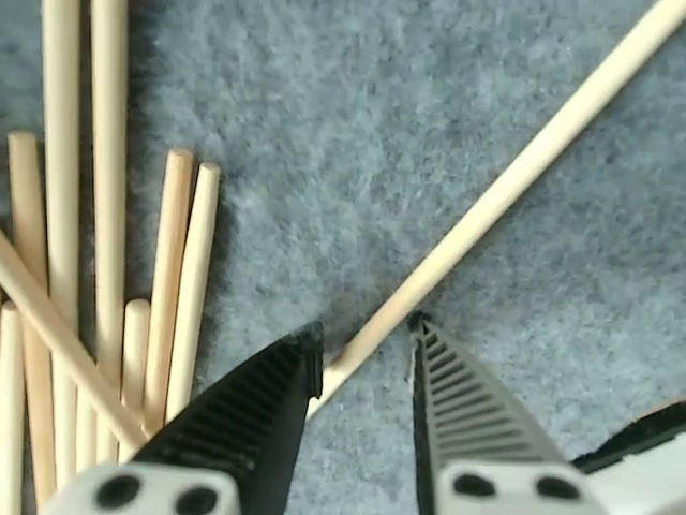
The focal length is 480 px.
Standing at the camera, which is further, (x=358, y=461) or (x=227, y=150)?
(x=358, y=461)

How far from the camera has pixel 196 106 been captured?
0.097 metres

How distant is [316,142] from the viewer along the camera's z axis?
0.100 meters

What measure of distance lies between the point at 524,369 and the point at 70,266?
0.115 metres

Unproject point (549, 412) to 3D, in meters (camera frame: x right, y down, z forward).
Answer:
(0.058, 0.043, 0.136)

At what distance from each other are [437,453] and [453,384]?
0.066 ft

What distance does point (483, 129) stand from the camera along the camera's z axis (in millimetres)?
99

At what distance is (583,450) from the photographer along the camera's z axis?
14.3 centimetres

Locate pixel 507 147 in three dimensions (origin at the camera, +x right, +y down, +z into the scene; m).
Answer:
(0.034, -0.023, 0.101)

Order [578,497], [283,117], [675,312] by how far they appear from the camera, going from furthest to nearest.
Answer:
[675,312], [283,117], [578,497]

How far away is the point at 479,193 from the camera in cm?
10.6

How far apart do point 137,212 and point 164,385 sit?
1.86 inches

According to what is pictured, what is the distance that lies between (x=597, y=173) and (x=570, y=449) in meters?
0.085

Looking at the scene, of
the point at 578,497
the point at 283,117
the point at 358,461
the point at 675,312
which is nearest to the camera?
the point at 578,497

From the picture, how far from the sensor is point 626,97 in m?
0.096

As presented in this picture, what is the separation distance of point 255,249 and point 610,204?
80 mm

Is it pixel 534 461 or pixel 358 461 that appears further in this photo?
pixel 358 461

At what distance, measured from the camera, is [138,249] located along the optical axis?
112 mm

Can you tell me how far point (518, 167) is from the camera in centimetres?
10.0

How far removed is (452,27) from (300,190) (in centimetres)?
4.3

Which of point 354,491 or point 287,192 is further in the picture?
point 354,491

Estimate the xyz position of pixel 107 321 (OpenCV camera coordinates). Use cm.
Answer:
(-5.7, 1.5, 11.7)

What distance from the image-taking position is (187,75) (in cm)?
9.4
